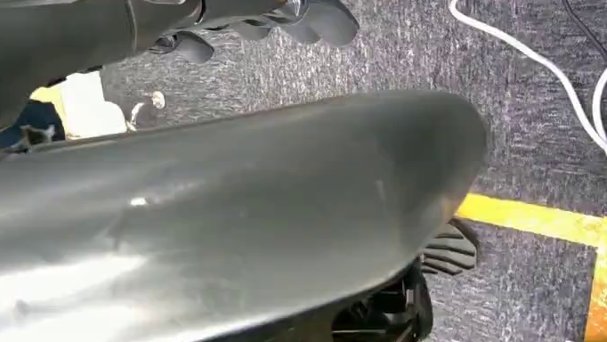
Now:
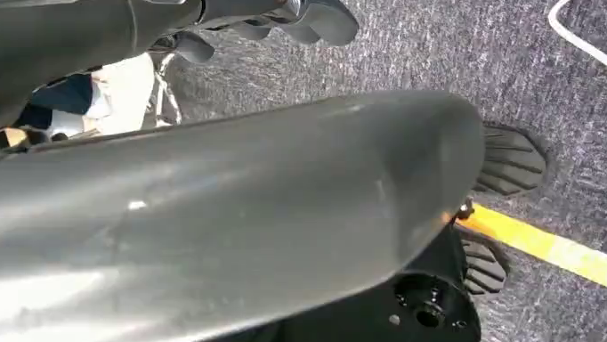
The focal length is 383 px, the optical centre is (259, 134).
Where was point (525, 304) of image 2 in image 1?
[500, 274]
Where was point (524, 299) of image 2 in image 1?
[498, 269]
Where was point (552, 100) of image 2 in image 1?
[473, 79]
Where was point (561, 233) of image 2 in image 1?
[512, 198]
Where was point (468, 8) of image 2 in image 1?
[388, 14]
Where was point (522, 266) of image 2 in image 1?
[488, 237]
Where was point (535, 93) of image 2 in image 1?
[459, 75]
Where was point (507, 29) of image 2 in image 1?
[424, 26]
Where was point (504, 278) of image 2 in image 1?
[475, 252]
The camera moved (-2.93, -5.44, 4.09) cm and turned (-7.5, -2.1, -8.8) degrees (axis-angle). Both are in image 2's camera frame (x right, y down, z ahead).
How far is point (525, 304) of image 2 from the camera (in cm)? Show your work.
Match in image 1: (500, 274)
Lens distortion: small
Without the rotation = (500, 274) rotated by (7.5, 2.1, 8.8) degrees = (489, 257)
Disparity in y = 257 − 304 = -47 px
Pixels from centre = 257 − 134 = 123 px
Depth = (focal length × move down − pixels from centre × move ahead) ÷ disparity = (383 × (-5.44) − 123 × 4.09) ÷ (-47) = (-2083.52 − 503.07) ÷ (-47) = -2586.59 ÷ (-47) = 55.0 cm
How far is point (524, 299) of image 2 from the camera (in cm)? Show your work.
Match in image 1: (498, 269)
Lens distortion: small
Without the rotation = (498, 269) rotated by (7.5, 2.1, 8.8) degrees = (488, 252)
Disparity in y = 252 − 299 = -47 px
Pixels from centre = 252 − 134 = 118 px
Depth = (focal length × move down − pixels from centre × move ahead) ÷ disparity = (383 × (-5.44) − 118 × 4.09) ÷ (-47) = (-2083.52 − 482.62) ÷ (-47) = -2566.14 ÷ (-47) = 54.6 cm
